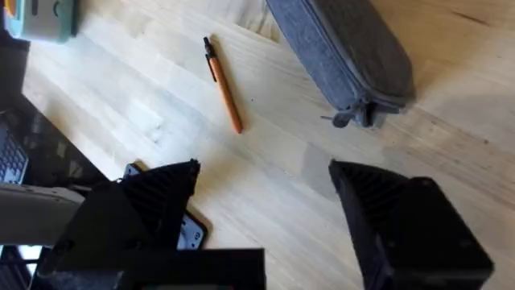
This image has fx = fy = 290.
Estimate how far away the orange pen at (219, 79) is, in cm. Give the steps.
Actual span ≈ 14.4 cm
Edges: (204, 38), (239, 133)
Apparent span = sqrt((239 - 204)^2 + (133 - 38)^2) = 101 px
Distance from the camera = focal length * actual span / apparent span = 290 * 14.4 / 101 = 41.3 cm
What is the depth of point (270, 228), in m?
0.40
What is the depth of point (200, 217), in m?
0.46
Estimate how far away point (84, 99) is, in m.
0.59
